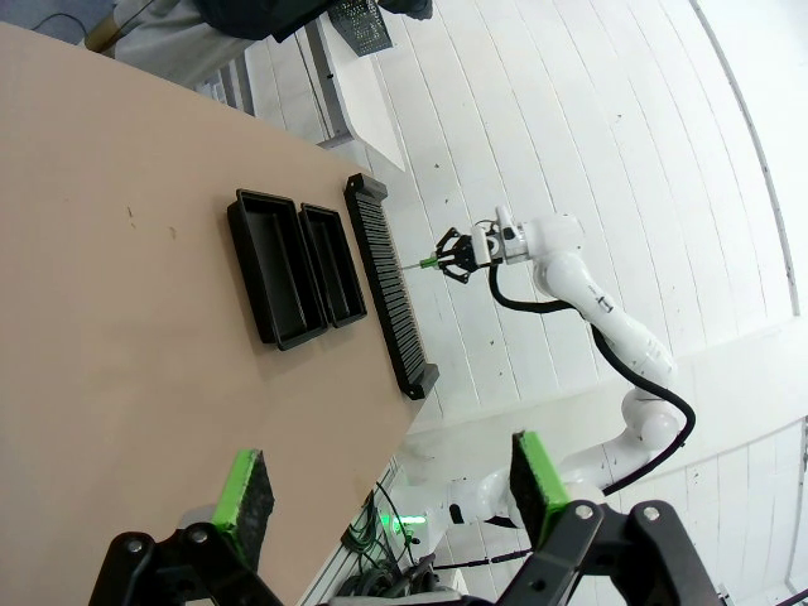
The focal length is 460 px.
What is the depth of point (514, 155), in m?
1.986
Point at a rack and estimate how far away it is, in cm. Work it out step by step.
Position in the image: (389, 297)
Edges: (359, 174), (423, 398)
Size in the image = √((423 − 359)² + (398 − 174)²) = 233 px
True size ≈ 47.9 cm
Distance = focal length × true size / size in the image = 460 × 47.9 / 233 = 94.6 cm
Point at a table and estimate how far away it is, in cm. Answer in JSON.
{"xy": [126, 316], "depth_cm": 32.1}
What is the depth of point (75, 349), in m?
0.264
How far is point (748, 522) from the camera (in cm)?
170.0
